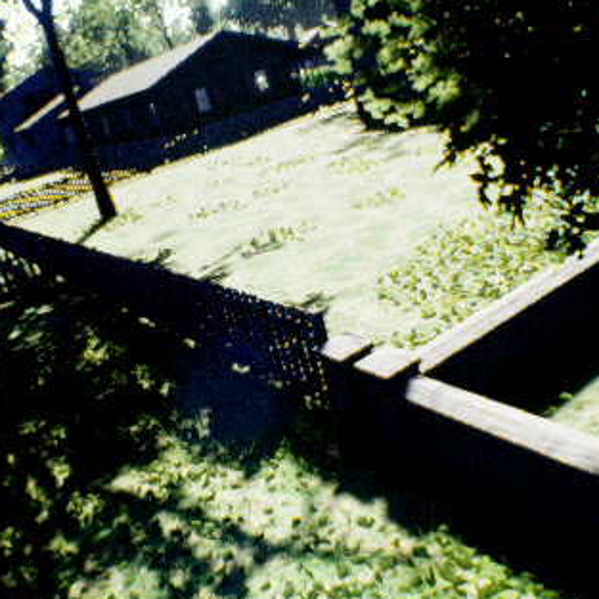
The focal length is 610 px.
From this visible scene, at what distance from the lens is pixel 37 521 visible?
6264 mm

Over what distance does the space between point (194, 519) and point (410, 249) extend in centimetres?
721

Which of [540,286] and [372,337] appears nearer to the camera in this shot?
[540,286]

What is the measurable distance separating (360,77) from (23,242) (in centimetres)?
1712

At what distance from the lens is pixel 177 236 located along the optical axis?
1737 centimetres

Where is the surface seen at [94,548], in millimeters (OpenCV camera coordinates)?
(-2002, 2417, 5794)

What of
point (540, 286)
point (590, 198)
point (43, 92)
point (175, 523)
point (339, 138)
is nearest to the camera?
point (590, 198)

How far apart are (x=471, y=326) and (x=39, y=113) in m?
63.7

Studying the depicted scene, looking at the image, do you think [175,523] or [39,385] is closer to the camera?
[175,523]

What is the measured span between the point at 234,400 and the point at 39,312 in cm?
787

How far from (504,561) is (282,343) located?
3.45m

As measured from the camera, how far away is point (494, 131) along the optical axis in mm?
4489

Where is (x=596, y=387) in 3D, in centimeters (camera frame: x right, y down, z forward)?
(291, 87, 657)

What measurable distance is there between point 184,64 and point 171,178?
1416cm

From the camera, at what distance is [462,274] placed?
9.98 meters

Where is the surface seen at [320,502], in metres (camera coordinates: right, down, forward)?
(0.17, 1.88, 5.79)

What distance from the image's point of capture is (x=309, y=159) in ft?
78.7

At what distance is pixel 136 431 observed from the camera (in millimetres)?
7566

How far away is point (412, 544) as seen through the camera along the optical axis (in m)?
5.12

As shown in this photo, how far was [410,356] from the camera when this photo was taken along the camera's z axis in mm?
5891

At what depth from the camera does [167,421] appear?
25.3 ft

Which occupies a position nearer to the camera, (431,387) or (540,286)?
(431,387)

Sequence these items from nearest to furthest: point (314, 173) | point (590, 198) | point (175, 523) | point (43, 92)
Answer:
point (590, 198)
point (175, 523)
point (314, 173)
point (43, 92)
